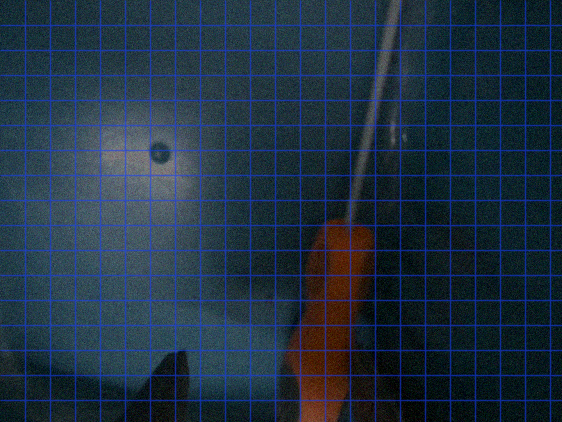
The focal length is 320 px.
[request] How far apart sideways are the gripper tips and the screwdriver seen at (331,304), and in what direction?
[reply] 0.019 meters right
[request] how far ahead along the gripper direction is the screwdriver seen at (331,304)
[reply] 0.006 meters
